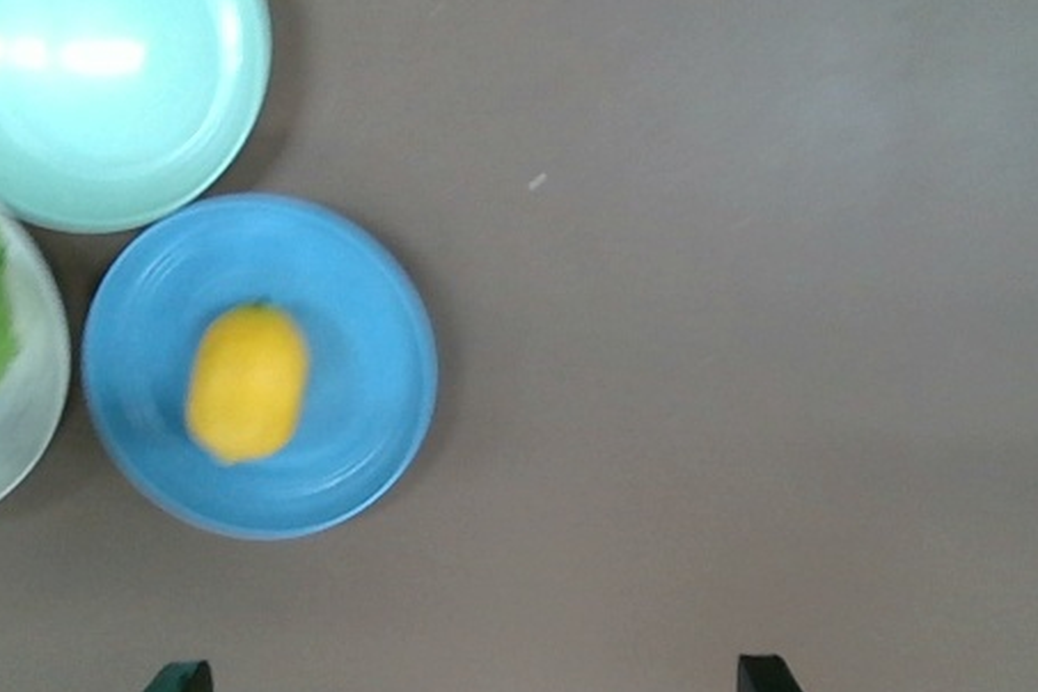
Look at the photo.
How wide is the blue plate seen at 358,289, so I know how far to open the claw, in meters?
0.199
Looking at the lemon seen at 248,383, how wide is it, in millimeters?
57
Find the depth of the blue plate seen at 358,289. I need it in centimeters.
49.8
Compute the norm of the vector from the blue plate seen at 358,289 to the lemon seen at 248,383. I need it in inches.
3.2
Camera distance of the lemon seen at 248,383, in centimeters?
45.9
